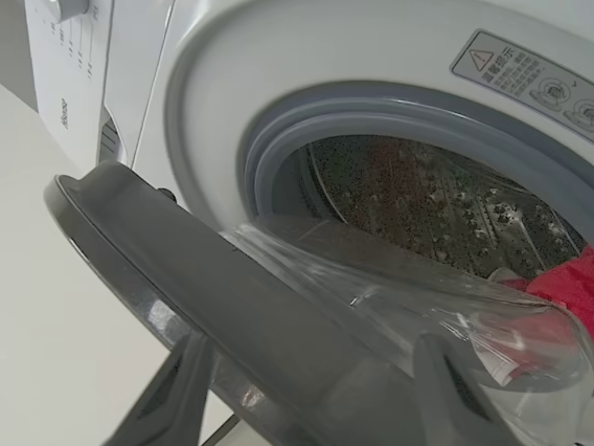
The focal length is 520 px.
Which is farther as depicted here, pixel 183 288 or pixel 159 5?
pixel 159 5

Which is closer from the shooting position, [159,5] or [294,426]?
[294,426]

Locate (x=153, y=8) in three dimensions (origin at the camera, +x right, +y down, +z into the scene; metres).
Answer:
(-0.082, -0.122, 0.304)

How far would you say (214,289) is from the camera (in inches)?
6.39

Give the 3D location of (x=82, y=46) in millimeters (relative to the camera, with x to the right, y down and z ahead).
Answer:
(-158, -129, 386)

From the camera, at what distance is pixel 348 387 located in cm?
14.0

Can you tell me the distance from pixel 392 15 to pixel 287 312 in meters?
0.148

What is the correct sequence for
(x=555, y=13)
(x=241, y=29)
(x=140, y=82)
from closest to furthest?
(x=555, y=13) → (x=241, y=29) → (x=140, y=82)

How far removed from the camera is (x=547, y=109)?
0.229m

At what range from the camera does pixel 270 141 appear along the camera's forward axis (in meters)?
0.361

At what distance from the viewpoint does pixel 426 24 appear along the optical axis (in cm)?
22.8

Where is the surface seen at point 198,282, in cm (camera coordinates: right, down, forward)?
(-3.1, 1.9, 16.3)

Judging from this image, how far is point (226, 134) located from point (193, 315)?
0.249m

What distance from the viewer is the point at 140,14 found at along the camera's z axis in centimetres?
31.5

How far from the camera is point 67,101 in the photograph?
46.7 centimetres

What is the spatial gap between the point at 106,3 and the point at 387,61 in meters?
0.188

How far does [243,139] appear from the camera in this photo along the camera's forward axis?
14.92 inches

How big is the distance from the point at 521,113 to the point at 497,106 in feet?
0.037

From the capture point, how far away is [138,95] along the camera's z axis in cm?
38.3

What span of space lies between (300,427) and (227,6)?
8.37 inches

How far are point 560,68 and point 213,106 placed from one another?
222mm

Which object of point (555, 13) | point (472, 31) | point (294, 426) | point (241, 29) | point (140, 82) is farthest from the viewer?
point (140, 82)

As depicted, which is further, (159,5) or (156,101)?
(156,101)
